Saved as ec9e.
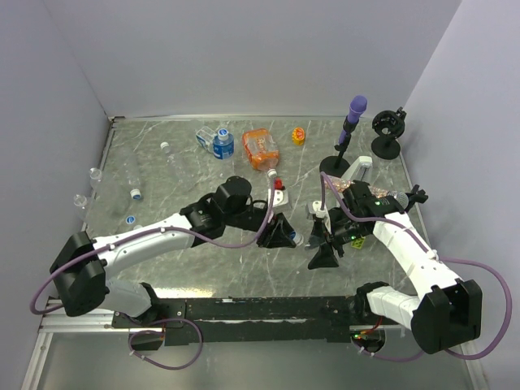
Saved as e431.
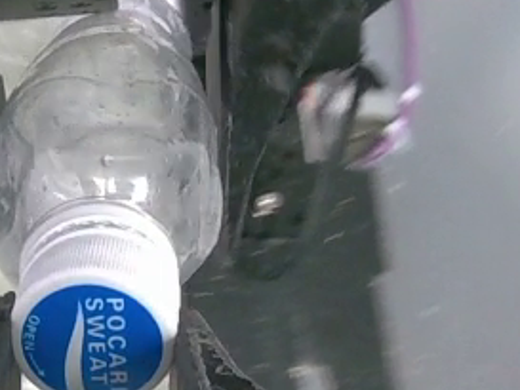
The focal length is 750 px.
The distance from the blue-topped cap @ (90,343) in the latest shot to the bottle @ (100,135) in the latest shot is 2.1 in.
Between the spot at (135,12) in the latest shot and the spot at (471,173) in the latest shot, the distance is 13.3 in.
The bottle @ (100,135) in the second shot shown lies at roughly 6.3 in from the camera.
